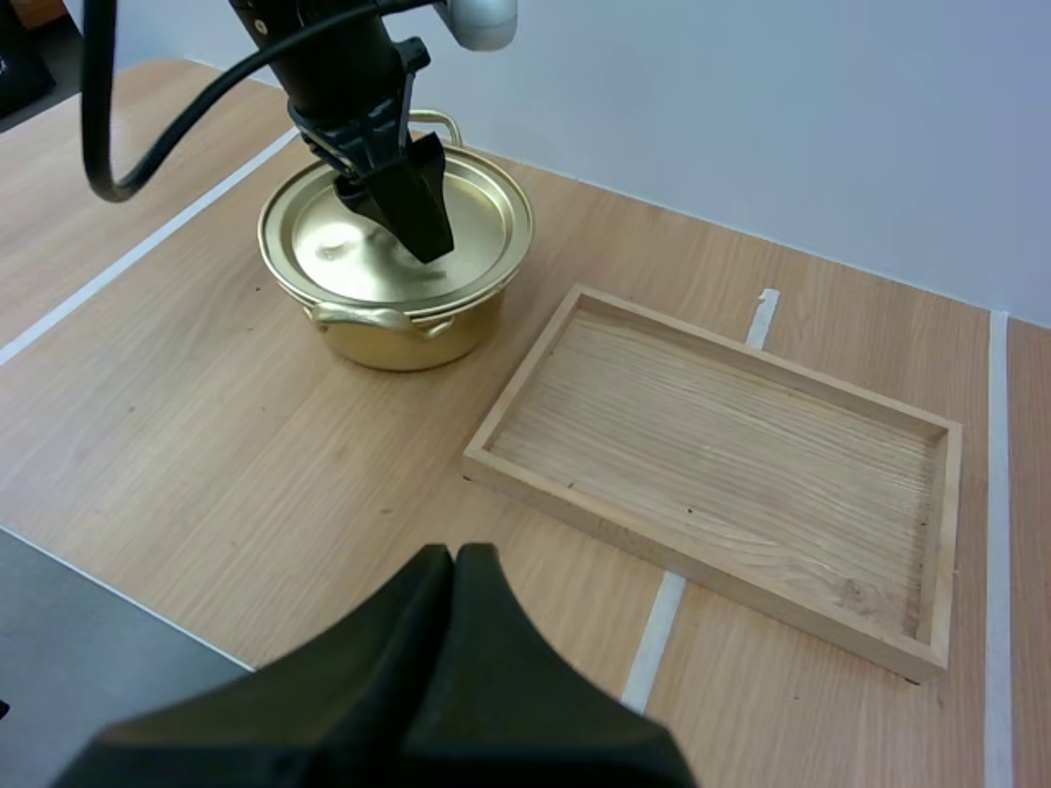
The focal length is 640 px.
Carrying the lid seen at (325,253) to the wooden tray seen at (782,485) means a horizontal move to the right in the frame.
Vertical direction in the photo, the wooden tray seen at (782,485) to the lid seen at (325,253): up.
